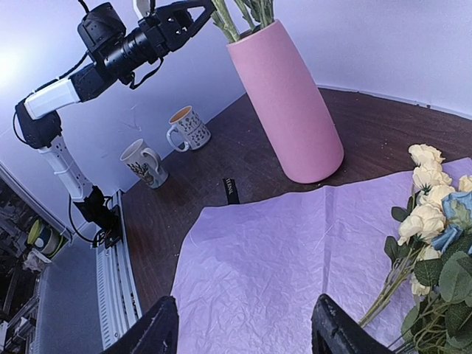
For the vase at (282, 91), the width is 10.4 cm.
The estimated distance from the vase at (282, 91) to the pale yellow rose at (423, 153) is 23.3 cm.
